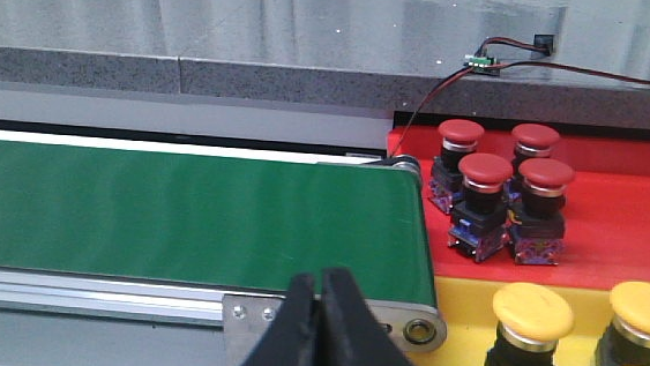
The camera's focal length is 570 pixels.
> The red button located at (482, 167): how wide?
(A) 3.6 centimetres
(B) 6.9 centimetres
A
> Tell me how far into the scene the yellow tray sits, measured from the camera.
(A) 37.0 centimetres
(B) 59.6 centimetres
A
> What's the camera's distance to the red button located at (482, 167)?
(A) 89.1 centimetres
(B) 40.9 centimetres
B
